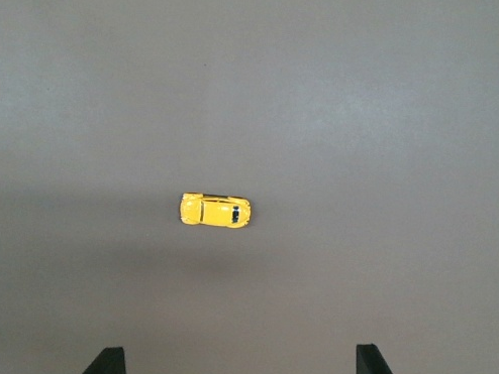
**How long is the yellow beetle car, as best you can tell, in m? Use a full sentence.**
Based on the photo, the length of the yellow beetle car is estimated at 0.104 m.

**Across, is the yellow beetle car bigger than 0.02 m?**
Yes

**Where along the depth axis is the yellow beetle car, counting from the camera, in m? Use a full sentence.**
The camera sees the yellow beetle car at a depth of 0.571 m.

